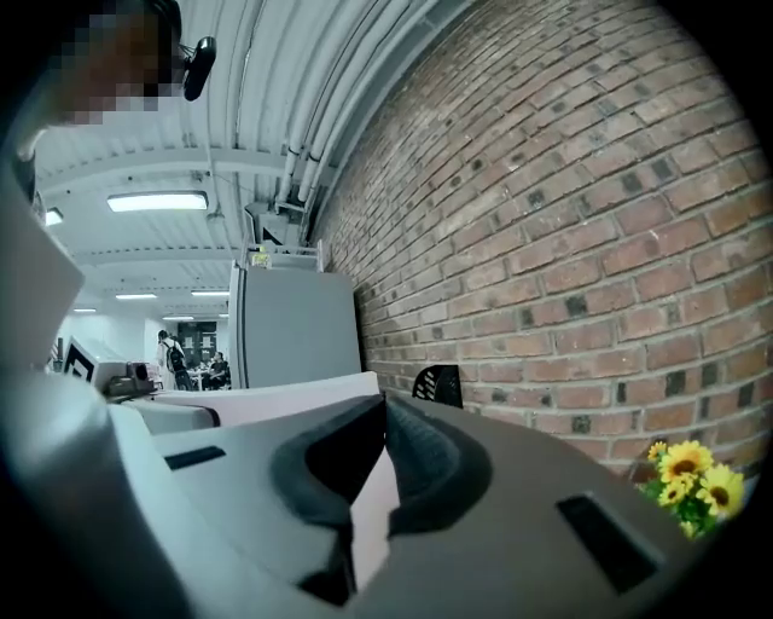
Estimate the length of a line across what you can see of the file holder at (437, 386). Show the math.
Physical size: about 12.5 cm
Edges: (417, 377), (461, 387)
Size in the image = sqrt((461 - 417)^2 + (387 - 377)^2) = 45 px
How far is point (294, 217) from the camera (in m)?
1.765
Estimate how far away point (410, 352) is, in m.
0.648
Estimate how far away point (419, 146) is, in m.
0.559
